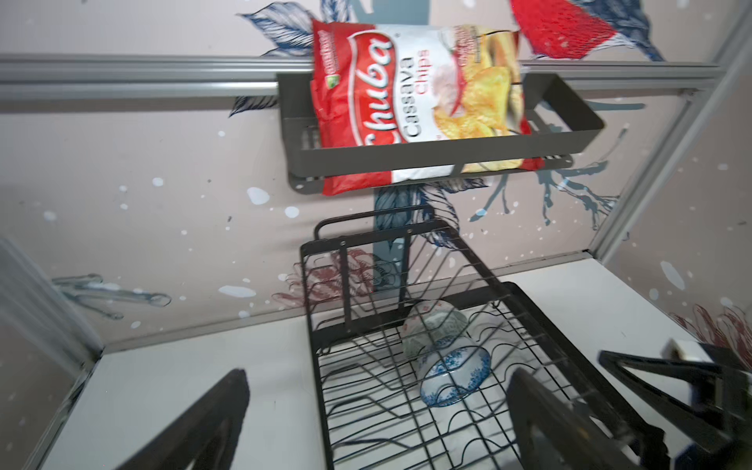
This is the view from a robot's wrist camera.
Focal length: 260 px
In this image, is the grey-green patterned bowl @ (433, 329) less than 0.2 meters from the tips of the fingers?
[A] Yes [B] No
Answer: B
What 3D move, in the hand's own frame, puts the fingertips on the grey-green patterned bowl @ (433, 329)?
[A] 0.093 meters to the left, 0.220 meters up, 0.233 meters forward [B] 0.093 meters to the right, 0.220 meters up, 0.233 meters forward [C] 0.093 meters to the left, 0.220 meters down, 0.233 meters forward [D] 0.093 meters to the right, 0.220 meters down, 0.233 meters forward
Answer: D
